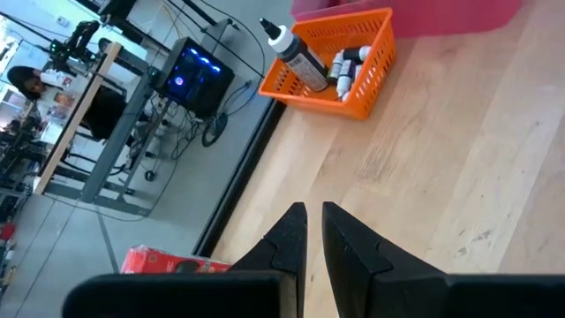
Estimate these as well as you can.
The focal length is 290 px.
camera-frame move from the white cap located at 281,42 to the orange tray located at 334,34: 65 millimetres right, 23 millimetres up and 29 millimetres forward
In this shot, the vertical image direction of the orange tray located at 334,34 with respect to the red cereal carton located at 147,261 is up.
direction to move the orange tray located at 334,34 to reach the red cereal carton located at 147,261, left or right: left
